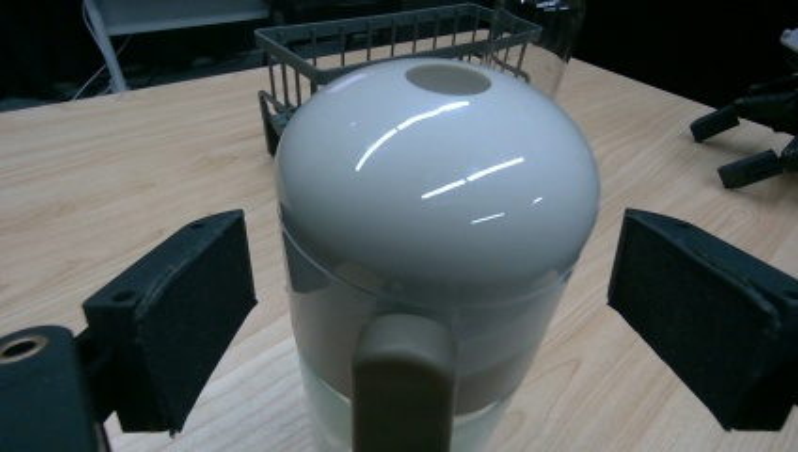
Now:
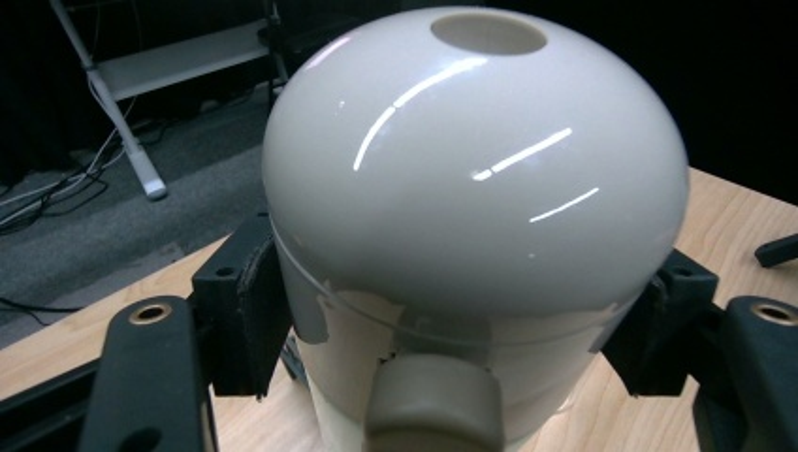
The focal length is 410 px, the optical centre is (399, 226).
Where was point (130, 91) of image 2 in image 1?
[126, 28]
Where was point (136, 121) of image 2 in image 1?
[127, 64]
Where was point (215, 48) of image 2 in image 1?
[217, 0]
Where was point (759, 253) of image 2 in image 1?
[693, 126]
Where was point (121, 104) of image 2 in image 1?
[114, 40]
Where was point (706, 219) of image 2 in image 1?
[653, 112]
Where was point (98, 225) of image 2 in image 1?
hidden
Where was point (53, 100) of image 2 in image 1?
[43, 26]
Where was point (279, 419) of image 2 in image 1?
[254, 175]
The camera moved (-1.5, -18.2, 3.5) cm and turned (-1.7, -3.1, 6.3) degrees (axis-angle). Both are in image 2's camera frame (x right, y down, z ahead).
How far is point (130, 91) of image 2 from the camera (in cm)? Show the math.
In image 1: (126, 28)
Lens distortion: small
Without the rotation = (126, 28) rotated by (1.7, 3.1, -6.3) degrees = (134, 50)
Shift in y = 50 - 91 = -41 px
Pixels from centre = 50 - 226 = -176 px
Depth = (focal length * move down - pixels from centre * move ahead) / shift = (410 * (-18.2) - (-176) * 3.5) / (-41) = (-7462 - (-616)) / (-41) = -6846 / (-41) = 167.0 cm
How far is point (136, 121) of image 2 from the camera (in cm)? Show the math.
In image 1: (127, 64)
Lens distortion: small
Without the rotation = (127, 64) rotated by (1.7, 3.1, -6.3) degrees = (139, 85)
Shift in y = 85 - 121 = -36 px
Pixels from centre = 85 - 226 = -141 px
Depth = (focal length * move down - pixels from centre * move ahead) / shift = (410 * (-18.2) - (-141) * 3.5) / (-36) = (-7462 - (-493.5)) / (-36) = -6968.5 / (-36) = 193.6 cm
